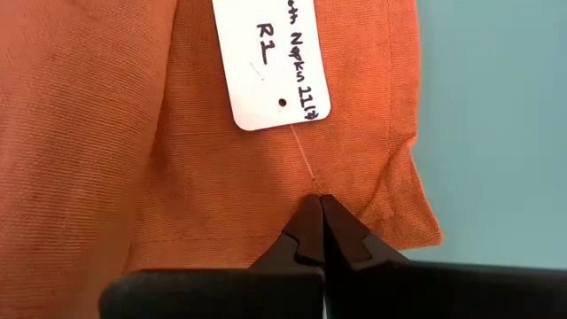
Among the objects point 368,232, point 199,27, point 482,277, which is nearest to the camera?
point 482,277

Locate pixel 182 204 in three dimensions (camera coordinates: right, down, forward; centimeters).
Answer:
(-3.9, 1.6, 10.8)

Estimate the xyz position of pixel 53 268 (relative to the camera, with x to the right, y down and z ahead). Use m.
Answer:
(-0.066, 0.030, 0.080)

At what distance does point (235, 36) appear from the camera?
102 millimetres

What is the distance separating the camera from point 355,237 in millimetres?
72

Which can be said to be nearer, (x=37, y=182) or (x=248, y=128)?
(x=37, y=182)

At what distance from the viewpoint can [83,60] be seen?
0.264 ft

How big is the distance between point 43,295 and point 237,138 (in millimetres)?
74

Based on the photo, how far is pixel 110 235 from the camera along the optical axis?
92 millimetres

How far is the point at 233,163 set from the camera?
0.356 feet

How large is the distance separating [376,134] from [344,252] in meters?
0.059

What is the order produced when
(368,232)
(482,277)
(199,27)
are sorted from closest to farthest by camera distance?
1. (482,277)
2. (368,232)
3. (199,27)

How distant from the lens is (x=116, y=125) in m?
0.087

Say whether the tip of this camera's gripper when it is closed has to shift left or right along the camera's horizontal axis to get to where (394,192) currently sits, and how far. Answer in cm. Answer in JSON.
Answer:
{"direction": "right", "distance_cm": 3.2}

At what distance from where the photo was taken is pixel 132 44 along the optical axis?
87 mm

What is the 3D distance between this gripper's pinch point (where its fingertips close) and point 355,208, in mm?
17

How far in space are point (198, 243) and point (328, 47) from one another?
0.290 feet

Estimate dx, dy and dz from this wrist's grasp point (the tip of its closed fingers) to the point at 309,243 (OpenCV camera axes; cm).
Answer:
(-0.5, 0.1, -4.0)

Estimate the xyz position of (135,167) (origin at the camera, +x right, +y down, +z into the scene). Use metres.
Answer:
(-0.050, 0.002, 0.095)

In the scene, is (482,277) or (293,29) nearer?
(482,277)

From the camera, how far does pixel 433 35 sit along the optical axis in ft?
0.345

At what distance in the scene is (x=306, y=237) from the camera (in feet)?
0.236

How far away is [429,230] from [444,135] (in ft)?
0.122

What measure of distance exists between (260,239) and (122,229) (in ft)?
0.158

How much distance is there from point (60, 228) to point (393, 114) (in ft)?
0.379

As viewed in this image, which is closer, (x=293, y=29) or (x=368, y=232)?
(x=368, y=232)
